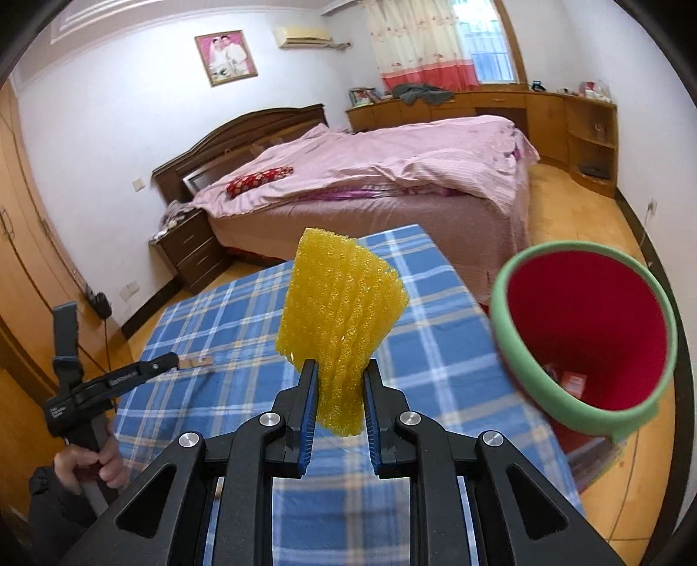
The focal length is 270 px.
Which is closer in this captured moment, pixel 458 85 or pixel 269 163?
pixel 269 163

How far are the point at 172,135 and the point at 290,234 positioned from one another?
154.4 centimetres

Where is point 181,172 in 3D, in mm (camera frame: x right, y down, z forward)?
(-1287, -1005, 1708)

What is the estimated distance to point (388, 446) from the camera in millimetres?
67

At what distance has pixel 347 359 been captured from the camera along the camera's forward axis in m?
0.11

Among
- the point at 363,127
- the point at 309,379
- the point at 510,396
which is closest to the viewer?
the point at 309,379

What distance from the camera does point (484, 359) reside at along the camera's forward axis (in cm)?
22.0

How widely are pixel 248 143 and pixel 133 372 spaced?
8.272 feet

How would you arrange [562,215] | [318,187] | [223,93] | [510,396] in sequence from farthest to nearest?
[223,93] → [562,215] → [318,187] → [510,396]

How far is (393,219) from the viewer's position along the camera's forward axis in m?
0.87

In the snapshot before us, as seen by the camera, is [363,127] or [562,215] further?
[363,127]

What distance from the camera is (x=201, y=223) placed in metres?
1.67

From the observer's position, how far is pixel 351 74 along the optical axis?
9.220 ft

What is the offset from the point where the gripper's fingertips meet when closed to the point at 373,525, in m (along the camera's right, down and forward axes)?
(0.021, 0.127, 0.012)

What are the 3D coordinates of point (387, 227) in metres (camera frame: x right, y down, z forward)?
(0.155, -0.244, 0.902)

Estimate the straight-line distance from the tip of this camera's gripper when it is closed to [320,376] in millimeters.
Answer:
22

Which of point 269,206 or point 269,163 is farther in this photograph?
point 269,163

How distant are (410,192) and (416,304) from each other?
636 millimetres

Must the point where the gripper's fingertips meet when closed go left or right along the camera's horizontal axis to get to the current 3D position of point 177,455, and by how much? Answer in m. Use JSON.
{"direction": "left", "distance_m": 0.046}

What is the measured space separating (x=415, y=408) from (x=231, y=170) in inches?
93.29

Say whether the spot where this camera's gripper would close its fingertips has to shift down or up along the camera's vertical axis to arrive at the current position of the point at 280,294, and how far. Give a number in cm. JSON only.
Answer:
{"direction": "up", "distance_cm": 4.2}

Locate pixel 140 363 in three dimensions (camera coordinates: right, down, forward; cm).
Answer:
(-18.4, 6.0, 19.0)

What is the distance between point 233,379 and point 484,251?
738 mm

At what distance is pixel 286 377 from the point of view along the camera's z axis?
0.28 meters

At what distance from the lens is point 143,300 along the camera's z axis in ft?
5.60

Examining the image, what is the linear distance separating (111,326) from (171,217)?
0.89 m

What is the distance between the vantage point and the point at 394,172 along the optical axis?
82.8 cm
